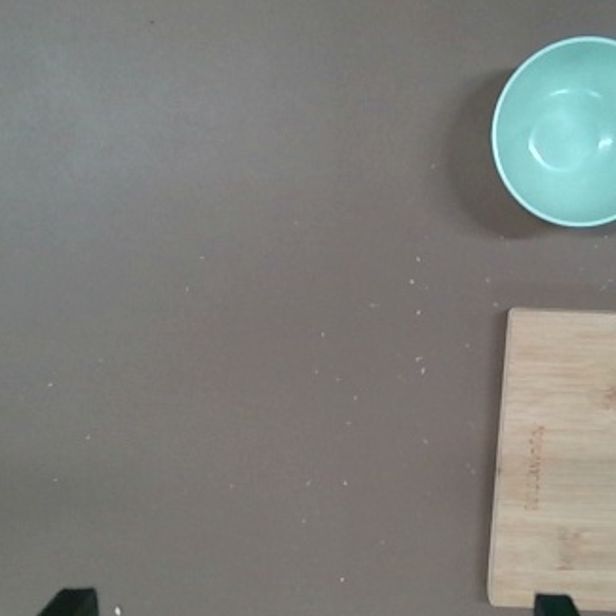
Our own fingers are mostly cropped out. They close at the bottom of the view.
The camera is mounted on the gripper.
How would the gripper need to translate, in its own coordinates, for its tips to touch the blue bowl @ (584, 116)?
right by 16.3 centimetres, up by 17.6 centimetres, forward by 37.0 centimetres
